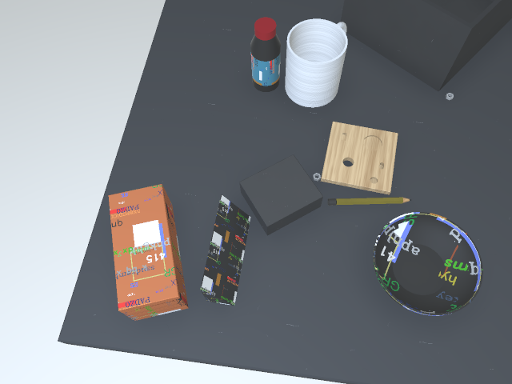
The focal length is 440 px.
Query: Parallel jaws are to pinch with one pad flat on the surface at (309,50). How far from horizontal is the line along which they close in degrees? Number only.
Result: 0
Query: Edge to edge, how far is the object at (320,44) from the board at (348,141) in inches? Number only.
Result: 1.5
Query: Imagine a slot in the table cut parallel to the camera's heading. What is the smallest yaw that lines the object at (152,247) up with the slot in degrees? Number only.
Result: 9
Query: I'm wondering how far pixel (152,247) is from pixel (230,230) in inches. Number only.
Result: 3.9
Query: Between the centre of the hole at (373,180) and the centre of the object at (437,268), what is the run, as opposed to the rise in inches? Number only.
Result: 5.2
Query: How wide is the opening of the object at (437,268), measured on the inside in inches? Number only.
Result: 4.9
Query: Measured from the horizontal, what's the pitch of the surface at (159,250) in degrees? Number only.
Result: 0
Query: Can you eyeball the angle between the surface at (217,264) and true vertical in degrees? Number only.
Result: 30
